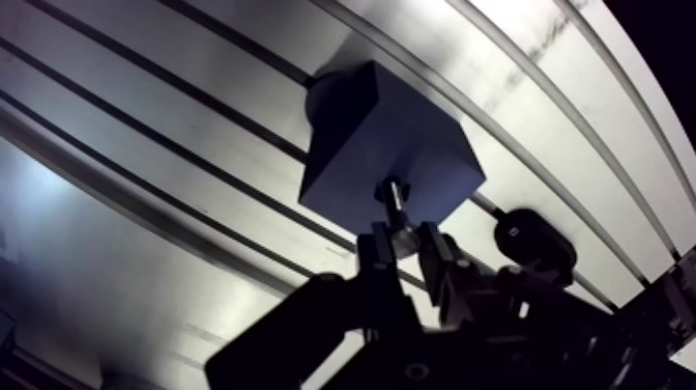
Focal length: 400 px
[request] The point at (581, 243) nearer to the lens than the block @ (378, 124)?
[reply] No.
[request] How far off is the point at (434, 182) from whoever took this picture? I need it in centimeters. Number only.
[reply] 20.8
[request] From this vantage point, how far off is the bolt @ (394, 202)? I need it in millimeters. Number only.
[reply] 193
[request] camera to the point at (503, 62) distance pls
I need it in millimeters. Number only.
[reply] 232
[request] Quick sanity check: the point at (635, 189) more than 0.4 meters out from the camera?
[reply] No.
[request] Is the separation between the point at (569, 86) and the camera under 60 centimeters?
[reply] Yes.
